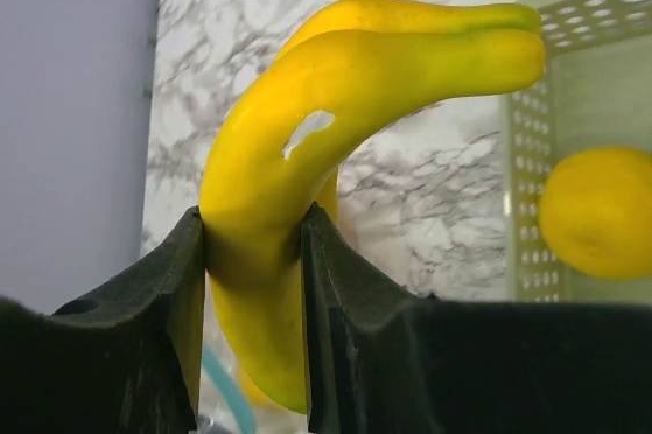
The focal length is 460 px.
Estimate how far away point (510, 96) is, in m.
0.291
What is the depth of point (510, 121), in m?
0.288
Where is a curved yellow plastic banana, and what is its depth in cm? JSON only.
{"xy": [370, 60], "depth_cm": 10.4}
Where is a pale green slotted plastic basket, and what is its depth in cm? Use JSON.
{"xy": [590, 100], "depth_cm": 32.4}
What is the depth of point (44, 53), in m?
0.757
